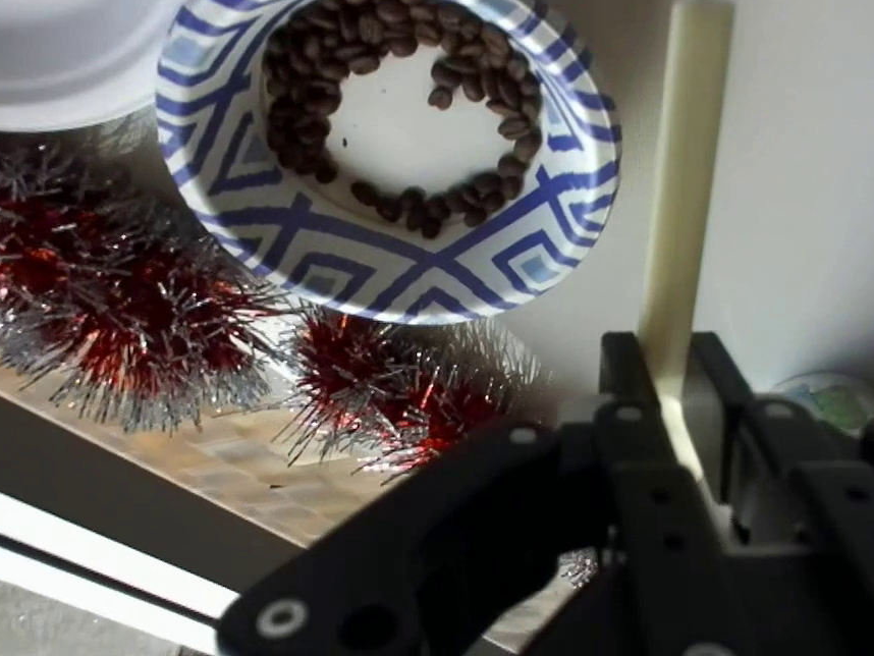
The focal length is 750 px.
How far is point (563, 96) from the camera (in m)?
0.227
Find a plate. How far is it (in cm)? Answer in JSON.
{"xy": [19, 36], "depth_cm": 24.4}
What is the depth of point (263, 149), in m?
0.270
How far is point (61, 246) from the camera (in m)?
0.276
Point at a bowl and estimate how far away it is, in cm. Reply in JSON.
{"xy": [305, 236], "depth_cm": 28.7}
